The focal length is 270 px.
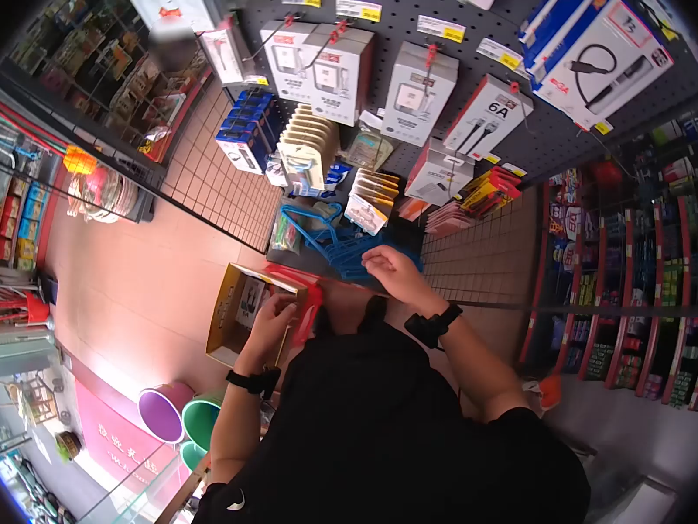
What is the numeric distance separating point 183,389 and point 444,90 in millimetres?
1795

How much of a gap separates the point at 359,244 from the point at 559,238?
1.250 m

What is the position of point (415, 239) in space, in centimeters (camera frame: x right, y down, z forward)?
(34.5, -11.6, 135.7)

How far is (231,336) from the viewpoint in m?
0.832

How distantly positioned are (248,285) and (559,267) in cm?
164.4

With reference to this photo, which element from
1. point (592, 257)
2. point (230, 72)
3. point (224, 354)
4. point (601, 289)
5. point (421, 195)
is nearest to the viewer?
point (230, 72)

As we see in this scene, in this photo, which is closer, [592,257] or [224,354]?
[224,354]

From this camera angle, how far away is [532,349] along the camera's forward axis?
1238 millimetres

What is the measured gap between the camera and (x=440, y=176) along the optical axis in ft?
1.765

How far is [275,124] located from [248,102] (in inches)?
3.90

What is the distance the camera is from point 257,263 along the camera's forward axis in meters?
1.387

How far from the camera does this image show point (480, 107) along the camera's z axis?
31.8 centimetres

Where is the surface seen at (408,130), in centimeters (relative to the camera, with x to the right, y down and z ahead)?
(10.0, -22.1, 40.7)

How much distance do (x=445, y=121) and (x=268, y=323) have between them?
516mm

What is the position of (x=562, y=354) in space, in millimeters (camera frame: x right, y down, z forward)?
(1132, 489, 1026)

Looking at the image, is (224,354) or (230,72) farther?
(224,354)

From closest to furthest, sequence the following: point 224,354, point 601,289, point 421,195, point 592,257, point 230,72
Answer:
1. point 230,72
2. point 421,195
3. point 224,354
4. point 601,289
5. point 592,257

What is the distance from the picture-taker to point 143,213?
1385 millimetres

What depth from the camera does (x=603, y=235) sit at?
978 mm

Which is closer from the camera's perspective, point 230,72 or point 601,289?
point 230,72

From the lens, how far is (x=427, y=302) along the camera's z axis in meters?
0.418

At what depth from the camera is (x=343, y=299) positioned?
1.485 metres

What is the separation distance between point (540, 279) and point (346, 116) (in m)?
1.568
